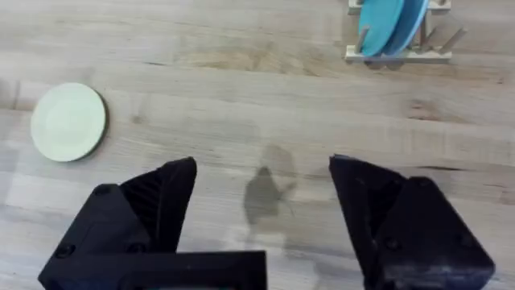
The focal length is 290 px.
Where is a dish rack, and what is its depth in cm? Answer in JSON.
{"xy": [421, 53], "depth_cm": 36.6}
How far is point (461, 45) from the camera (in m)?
0.378
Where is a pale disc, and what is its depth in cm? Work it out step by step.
Position in the image: (68, 120)
Edges: (40, 151), (96, 94)
Size in the image = √((96 − 40)² + (151 − 94)²) = 80 px
Physical size ≈ 11.7 cm
Depth = focal length × physical size / size in the image = 290 × 11.7 / 80 = 42.4 cm
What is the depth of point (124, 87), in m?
0.428
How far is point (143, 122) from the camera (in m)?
0.416
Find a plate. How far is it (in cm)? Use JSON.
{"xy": [412, 12], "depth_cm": 28.9}
